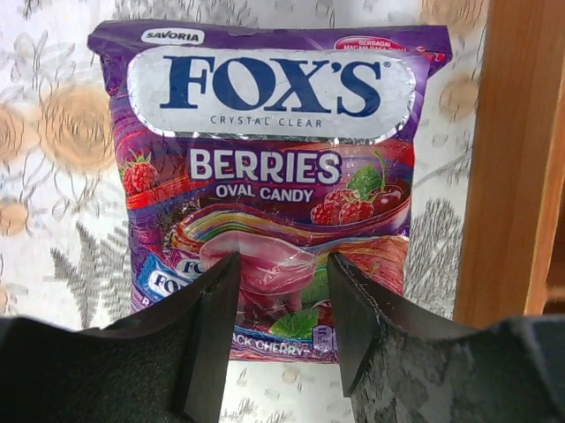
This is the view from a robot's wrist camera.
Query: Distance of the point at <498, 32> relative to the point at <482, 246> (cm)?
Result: 9.2
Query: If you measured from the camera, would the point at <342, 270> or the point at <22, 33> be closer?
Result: point at <342, 270>
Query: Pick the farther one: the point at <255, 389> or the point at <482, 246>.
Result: point at <255, 389>
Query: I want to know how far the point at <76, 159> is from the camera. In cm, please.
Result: 16.1
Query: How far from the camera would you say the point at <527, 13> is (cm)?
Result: 12.7
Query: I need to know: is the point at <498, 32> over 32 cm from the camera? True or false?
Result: False
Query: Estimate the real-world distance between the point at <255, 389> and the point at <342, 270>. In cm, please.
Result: 10.7
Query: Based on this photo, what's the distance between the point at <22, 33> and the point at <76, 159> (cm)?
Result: 5.7
